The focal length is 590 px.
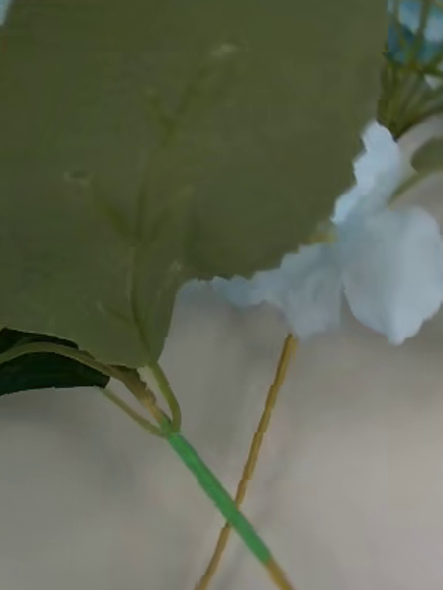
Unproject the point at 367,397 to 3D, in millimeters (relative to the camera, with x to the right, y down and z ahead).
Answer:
(48, 34, 187)

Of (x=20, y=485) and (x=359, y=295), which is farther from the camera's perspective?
(x=20, y=485)

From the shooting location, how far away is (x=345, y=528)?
0.187 metres

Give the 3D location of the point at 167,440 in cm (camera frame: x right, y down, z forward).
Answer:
(-1.8, 4.9, 19.4)

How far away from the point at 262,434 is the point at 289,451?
0.034ft

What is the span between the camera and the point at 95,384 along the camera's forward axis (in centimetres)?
20.3

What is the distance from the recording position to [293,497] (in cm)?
19.1

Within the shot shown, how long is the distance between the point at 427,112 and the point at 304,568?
0.499ft

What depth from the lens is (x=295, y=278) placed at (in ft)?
0.524

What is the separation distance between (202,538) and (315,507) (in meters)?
0.041

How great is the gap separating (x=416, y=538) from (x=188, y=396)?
90 millimetres

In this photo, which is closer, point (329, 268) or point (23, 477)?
point (329, 268)

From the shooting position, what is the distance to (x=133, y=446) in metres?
0.201

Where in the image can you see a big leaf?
(164,113)

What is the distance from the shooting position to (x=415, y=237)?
13.6cm

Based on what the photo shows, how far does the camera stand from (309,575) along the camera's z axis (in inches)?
7.44

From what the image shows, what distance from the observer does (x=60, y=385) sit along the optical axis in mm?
206
